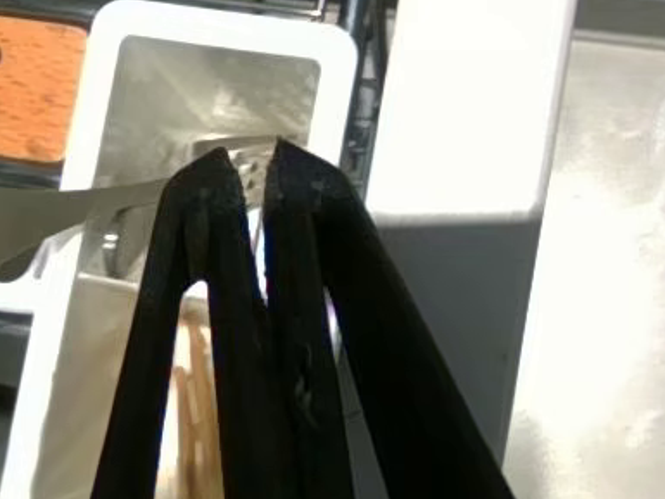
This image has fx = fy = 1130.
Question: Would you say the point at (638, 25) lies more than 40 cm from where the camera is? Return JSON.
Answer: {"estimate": true}

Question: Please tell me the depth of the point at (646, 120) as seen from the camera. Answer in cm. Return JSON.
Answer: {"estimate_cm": 91}

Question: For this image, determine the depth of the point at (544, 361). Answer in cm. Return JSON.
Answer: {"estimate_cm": 91}

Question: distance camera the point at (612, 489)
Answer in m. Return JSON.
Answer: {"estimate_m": 0.89}

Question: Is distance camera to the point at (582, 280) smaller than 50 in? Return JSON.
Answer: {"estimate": true}

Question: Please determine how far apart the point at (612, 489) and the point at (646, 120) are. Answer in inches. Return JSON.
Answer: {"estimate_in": 11}

